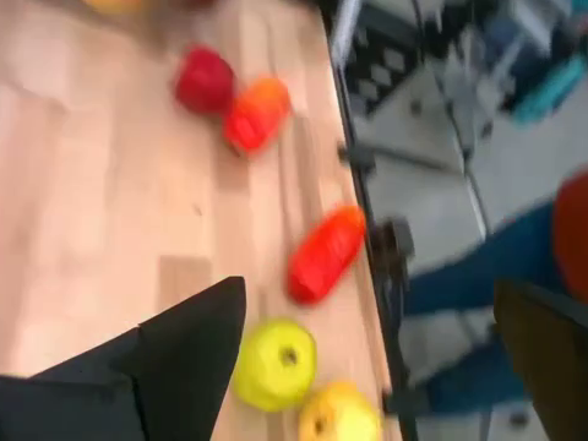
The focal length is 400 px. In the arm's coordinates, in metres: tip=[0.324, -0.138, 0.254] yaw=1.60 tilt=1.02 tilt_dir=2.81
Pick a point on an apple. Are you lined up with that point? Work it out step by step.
Apple: at (275, 365)
Where the gripper would land if it went straight down: (178, 413)
Offset right in the picture ≈ 0.054 m
Offset up in the picture ≈ 0.031 m
Picture right, in the arm's axes = (cos(yaw), sin(yaw)) = (cos(1.60), sin(1.60)) = (-0.029, 1.000)
Picture up, in the arm's axes = (-sin(yaw), cos(yaw)) = (-1.000, -0.029)
Move = offset right * picture right + offset up * picture up = 0.054 * (-0.029, 1.000) + 0.031 * (-1.000, -0.029) = (-0.033, 0.053) m
Goal = tip + move = (0.324, -0.138) + (-0.033, 0.053) = (0.291, -0.085) m
Distance to move = sqrt((-0.033)^2 + 0.053^2) = 0.062 m
Lined up (within 0.02 m)? 0.062 >= 0.02, so no
